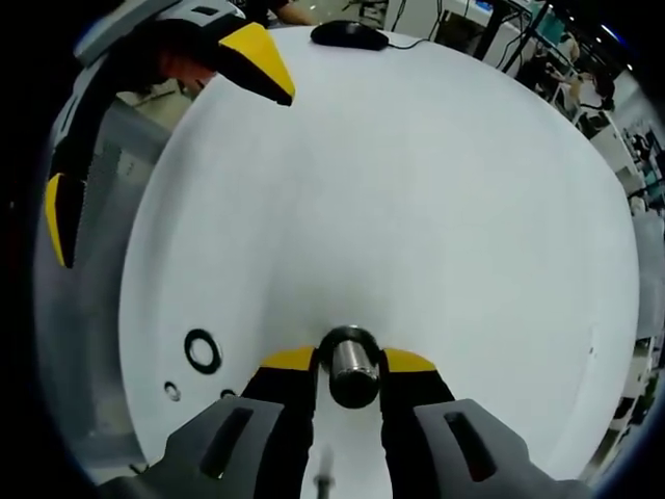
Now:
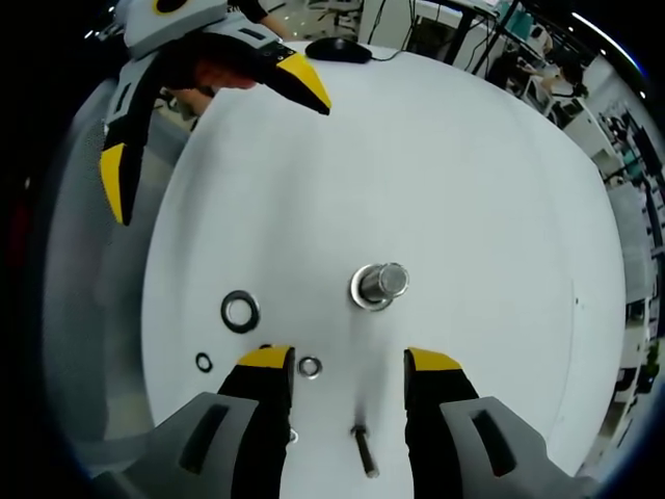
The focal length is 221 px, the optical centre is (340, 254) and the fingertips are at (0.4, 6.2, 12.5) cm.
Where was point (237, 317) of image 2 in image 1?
[200, 357]
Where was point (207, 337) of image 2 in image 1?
[174, 369]
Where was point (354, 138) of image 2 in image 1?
[355, 141]
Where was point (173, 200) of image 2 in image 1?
[147, 209]
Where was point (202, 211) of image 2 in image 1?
[170, 228]
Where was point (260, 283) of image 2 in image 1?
[228, 310]
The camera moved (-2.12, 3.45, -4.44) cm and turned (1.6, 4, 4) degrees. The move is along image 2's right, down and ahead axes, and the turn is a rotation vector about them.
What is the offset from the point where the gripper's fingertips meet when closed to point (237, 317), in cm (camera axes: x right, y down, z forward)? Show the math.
In image 1: (200, 357)
Lens distortion: too large to triangulate
Depth by eye ≈ 16.2 cm
Right of the camera ≈ -8.4 cm
Down from the camera ≈ 5.1 cm
Offset = (right, down, depth) − fingertips = (-8.4, 5.1, 16.2) − (0.4, 6.2, 12.5) = (-8.8, -1.1, 3.7) cm
Between the fingers? no
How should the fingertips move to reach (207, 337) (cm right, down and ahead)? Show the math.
In image 1: (174, 369)
Lens distortion: too large to triangulate
Depth by eye ≈ 15.6 cm
Right of the camera ≈ -11.5 cm
Down from the camera ≈ 7.1 cm
Offset = (right, down, depth) − fingertips = (-11.5, 7.1, 15.6) − (0.4, 6.2, 12.5) = (-11.9, 0.9, 3.1) cm
Between the fingers? no
